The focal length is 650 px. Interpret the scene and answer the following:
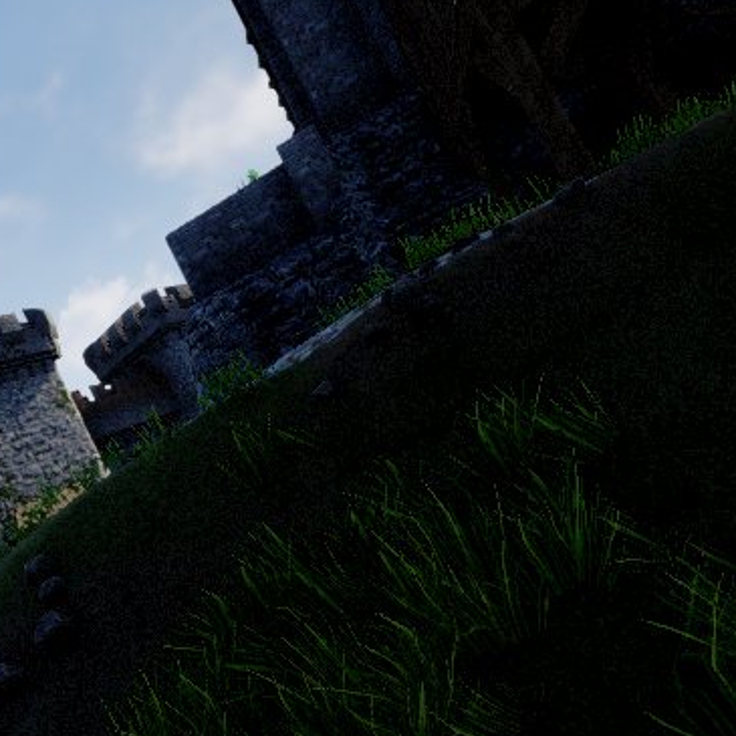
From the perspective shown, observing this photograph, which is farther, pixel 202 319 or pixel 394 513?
pixel 202 319

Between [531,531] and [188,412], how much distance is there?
155 ft

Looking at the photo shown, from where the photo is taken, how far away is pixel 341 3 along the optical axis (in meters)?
16.0

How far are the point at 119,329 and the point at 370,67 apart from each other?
39102 mm

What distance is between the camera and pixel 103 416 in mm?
43286

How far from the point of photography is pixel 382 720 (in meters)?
2.82

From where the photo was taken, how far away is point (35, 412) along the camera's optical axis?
120ft

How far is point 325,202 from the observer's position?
1483cm

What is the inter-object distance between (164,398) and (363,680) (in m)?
47.6

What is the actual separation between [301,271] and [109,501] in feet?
30.6

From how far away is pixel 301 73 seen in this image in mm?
16054

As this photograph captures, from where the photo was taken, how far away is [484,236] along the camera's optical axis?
6495 millimetres

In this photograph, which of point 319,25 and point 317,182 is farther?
point 319,25

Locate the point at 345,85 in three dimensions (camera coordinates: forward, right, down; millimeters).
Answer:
(15968, -618, -6702)

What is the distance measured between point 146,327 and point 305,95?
34148 mm

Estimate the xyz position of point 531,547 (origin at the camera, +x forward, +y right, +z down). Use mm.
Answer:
(3384, 806, 911)

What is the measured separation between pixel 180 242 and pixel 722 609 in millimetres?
14670

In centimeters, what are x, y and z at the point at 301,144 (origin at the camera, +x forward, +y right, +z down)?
(1490, -157, -505)

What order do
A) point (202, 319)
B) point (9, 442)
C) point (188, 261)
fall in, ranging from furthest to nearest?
point (9, 442) → point (188, 261) → point (202, 319)

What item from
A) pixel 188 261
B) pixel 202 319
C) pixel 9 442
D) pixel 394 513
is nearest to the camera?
pixel 394 513

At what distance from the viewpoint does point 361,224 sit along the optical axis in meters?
14.4

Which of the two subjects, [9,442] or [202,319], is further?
[9,442]

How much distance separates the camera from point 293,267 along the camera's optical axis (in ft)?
47.4
